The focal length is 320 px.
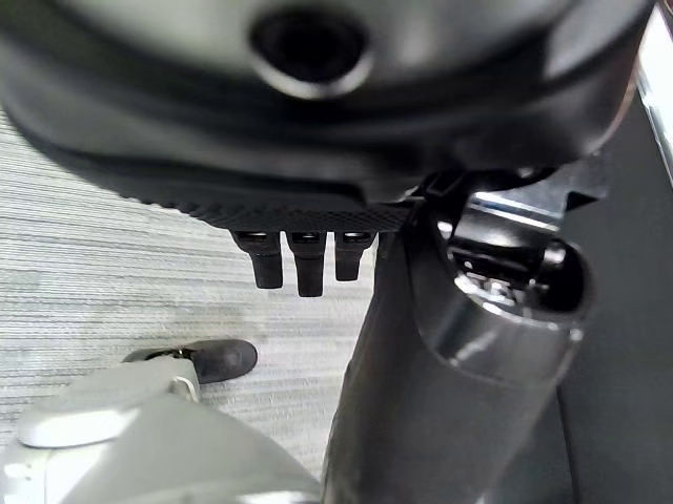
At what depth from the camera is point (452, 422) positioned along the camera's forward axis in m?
0.070

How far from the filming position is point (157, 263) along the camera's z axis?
0.511 m

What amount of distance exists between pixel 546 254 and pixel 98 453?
0.263 meters

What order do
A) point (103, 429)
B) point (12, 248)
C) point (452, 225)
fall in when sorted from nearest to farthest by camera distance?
point (452, 225) < point (103, 429) < point (12, 248)

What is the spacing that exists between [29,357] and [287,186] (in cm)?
58.6

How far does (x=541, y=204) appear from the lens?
7.0 centimetres

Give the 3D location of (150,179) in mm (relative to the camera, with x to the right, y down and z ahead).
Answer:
(-39, -16, 61)

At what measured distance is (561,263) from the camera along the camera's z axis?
0.069m

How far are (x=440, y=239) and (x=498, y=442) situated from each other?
0.153ft

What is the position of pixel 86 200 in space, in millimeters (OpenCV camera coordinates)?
(-404, -98, 484)

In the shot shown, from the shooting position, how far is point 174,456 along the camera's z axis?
14.9 cm

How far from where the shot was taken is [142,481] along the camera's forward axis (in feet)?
0.457

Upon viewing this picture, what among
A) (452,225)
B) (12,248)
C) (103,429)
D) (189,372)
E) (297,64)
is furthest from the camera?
(12,248)

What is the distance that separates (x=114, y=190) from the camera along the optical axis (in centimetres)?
6.5

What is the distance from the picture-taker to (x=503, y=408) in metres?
0.066

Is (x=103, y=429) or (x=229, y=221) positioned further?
(x=103, y=429)

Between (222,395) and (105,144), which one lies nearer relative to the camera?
(105,144)

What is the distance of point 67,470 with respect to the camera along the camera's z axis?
18.9 centimetres

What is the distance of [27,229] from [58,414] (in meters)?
0.406

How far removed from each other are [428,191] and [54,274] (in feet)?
1.939

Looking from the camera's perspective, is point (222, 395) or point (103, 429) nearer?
point (103, 429)

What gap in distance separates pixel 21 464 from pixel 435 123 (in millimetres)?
289

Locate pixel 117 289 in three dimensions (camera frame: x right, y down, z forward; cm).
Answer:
(-35.8, 3.8, 48.5)
